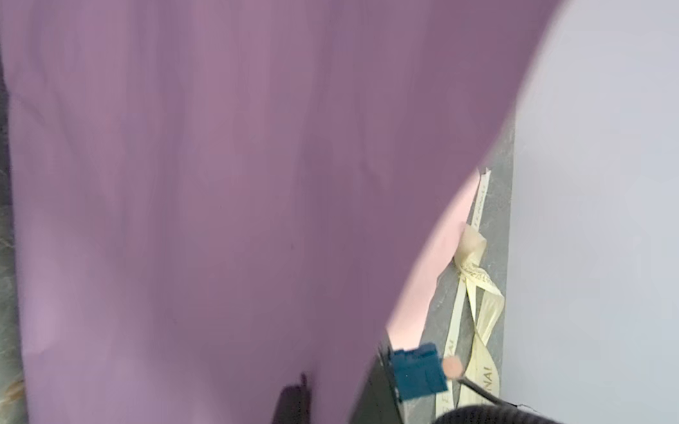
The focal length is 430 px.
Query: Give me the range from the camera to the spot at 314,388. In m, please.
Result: 0.090m
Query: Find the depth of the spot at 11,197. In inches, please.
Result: 5.5in
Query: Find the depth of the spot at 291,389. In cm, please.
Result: 8.8cm
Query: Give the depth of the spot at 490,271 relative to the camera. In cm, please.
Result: 60.1cm
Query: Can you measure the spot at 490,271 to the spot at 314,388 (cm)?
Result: 54.9cm
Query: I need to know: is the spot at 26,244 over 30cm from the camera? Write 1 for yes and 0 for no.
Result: 0
